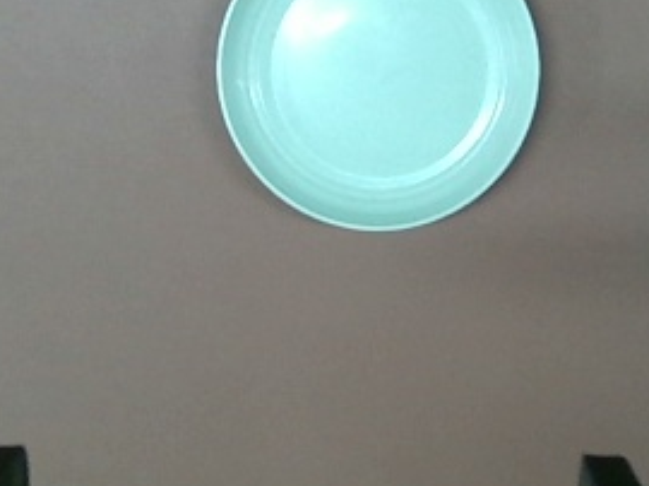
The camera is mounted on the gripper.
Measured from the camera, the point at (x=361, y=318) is 63.1 centimeters away.
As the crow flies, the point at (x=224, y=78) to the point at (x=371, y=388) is 23.0 centimeters.
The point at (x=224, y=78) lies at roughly 57.7 centimeters from the camera.
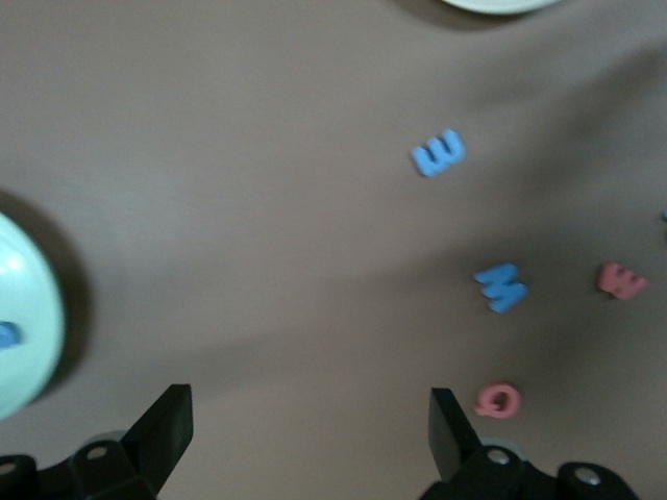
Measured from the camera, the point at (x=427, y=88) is 32.3 centimeters away.
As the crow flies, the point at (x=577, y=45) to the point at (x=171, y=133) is 33.3 centimeters.
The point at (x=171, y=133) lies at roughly 32.2 centimeters from the camera.
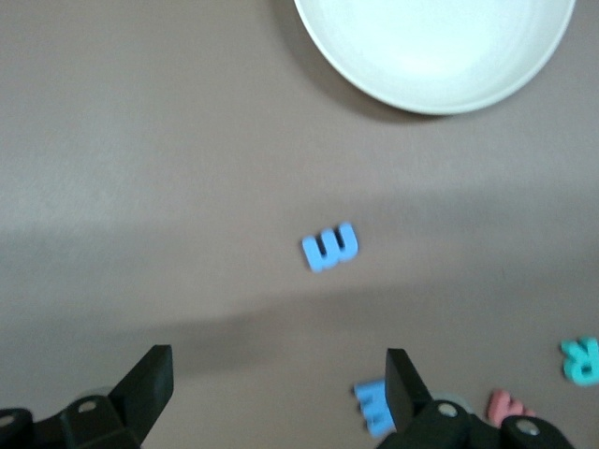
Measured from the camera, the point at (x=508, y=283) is 28.0 centimeters away.
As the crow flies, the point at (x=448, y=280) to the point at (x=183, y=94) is 23.3 centimeters.
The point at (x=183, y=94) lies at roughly 24.4 centimeters from the camera.
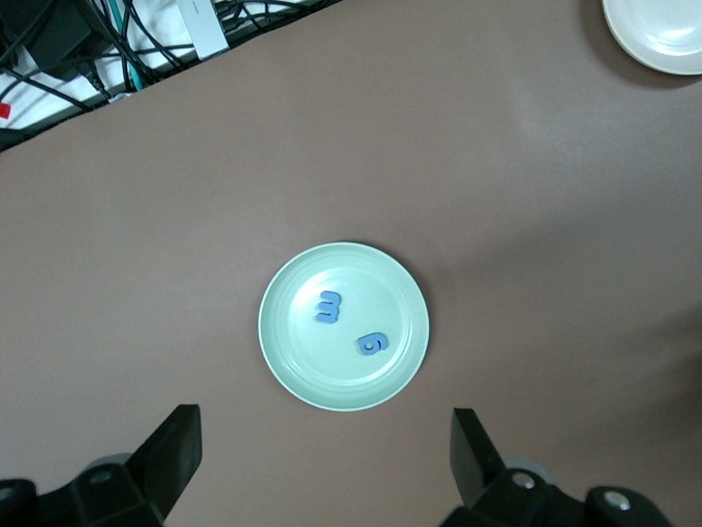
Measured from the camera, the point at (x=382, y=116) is 50.4 centimeters away.
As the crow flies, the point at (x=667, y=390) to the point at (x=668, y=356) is 4.2 centimeters.
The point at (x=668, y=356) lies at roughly 50.6 centimeters from the camera.
